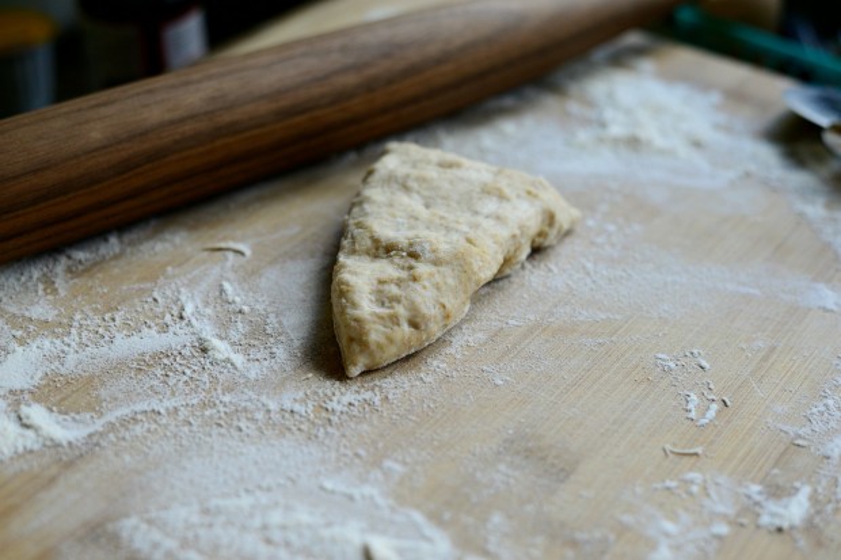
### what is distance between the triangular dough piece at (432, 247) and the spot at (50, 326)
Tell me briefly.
About 13.2 cm.

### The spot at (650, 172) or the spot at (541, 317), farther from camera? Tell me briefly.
That would be the spot at (650, 172).

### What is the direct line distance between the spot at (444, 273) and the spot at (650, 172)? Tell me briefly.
They're about 13.7 cm apart.

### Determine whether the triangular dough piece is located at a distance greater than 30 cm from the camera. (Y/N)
Y

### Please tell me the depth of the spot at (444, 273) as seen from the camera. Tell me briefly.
Roughly 45.1 cm from the viewpoint.

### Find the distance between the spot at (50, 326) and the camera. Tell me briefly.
It's about 45.2 cm away.

